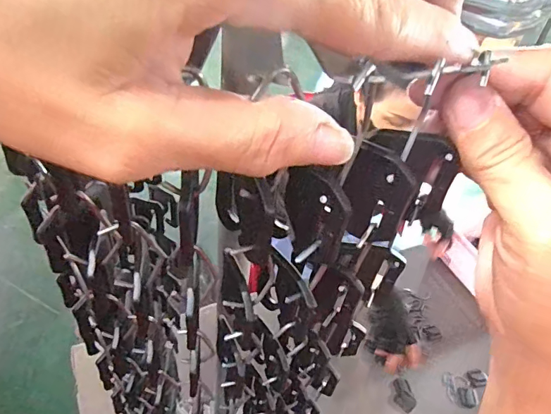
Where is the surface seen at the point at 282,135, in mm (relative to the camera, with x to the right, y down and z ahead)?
(2, -16, 100)

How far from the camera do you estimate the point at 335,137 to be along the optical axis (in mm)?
111

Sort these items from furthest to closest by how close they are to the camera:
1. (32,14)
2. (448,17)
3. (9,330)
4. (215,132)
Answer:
1. (9,330)
2. (448,17)
3. (215,132)
4. (32,14)

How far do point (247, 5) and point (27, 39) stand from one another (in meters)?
0.037

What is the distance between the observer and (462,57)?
11.9 centimetres

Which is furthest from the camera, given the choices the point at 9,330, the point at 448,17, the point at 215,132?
the point at 9,330

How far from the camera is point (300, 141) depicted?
0.105m

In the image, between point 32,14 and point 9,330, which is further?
point 9,330

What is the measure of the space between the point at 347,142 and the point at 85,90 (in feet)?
0.207

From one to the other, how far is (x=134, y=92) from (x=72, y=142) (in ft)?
0.047

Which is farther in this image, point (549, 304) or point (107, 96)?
point (549, 304)

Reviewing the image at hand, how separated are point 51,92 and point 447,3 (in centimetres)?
9.9

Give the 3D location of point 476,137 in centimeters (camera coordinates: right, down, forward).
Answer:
(6.3, -2.1, 13.7)

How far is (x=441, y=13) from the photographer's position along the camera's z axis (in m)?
0.111

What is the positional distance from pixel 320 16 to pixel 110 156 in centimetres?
5.1

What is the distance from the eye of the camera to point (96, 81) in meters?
0.076

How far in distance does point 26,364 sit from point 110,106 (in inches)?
69.12

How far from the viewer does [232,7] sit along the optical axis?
0.265ft

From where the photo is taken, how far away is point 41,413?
140.6 cm

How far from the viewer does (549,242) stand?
0.397ft

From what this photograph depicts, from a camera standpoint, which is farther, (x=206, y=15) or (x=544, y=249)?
(x=544, y=249)

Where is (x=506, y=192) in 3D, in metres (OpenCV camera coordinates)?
(0.070, -0.004, 0.131)

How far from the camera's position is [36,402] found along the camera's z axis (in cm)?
143.0
